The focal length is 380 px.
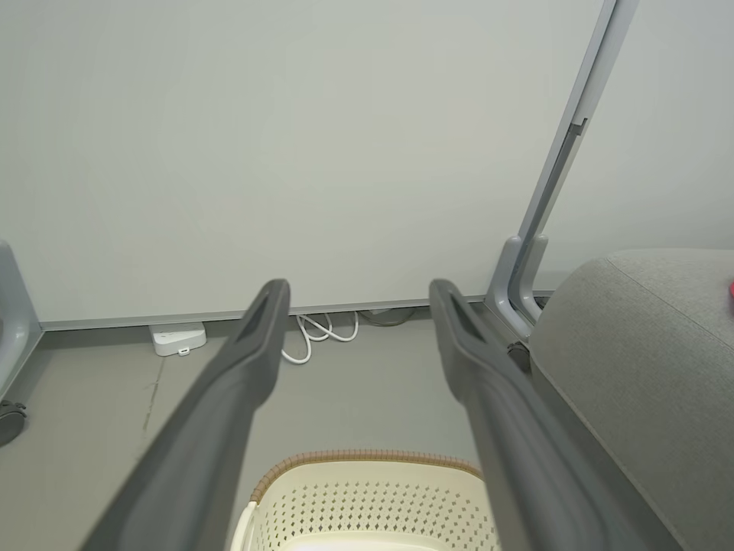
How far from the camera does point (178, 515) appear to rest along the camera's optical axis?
0.053m

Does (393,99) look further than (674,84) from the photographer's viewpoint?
No

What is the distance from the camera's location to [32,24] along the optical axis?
1.415 feet

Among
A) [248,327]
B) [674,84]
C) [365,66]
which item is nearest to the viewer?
[248,327]

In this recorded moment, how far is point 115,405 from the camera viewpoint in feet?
2.046

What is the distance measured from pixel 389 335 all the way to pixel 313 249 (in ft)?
0.944

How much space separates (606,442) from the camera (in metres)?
0.527

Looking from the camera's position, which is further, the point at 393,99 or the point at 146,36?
the point at 393,99

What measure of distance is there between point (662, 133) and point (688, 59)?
0.494 ft

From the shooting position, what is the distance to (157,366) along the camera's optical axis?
0.706 meters

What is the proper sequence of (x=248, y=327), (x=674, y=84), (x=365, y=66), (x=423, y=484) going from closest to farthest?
1. (x=248, y=327)
2. (x=423, y=484)
3. (x=365, y=66)
4. (x=674, y=84)

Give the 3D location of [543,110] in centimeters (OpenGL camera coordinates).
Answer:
(33.1, 30.9, -68.0)

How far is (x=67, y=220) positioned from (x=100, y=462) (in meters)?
0.368

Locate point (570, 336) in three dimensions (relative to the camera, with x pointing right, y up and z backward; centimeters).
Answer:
(32.7, -9.8, -59.3)

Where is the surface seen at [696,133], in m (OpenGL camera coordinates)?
(0.759, 0.326, -0.810)

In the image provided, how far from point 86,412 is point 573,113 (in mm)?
1020

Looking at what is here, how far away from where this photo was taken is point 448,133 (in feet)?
2.151

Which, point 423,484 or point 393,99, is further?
point 393,99

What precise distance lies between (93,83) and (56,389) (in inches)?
19.89

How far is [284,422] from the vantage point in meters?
0.643

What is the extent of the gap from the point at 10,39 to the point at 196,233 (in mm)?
339

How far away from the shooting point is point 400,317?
915 mm

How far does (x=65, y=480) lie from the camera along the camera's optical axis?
1.686 ft
